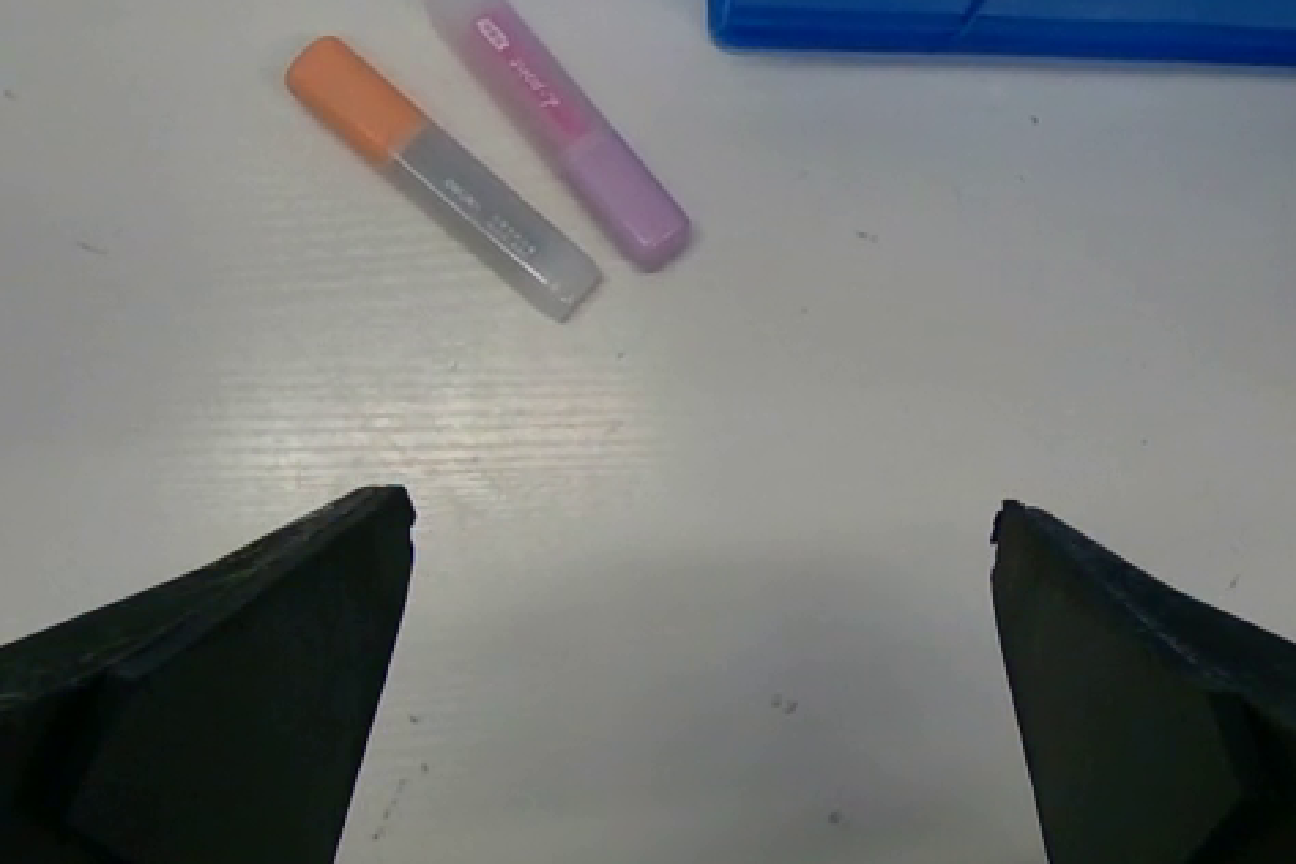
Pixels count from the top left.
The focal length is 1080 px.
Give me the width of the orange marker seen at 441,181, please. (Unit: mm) Around 24 mm.
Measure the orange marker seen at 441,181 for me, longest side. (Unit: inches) Around 4.7 in.
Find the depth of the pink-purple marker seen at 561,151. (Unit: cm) Around 34.9 cm.
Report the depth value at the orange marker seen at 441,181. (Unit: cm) Around 34.3 cm.
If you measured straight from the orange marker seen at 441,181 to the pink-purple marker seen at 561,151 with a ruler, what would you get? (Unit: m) Around 0.040 m.
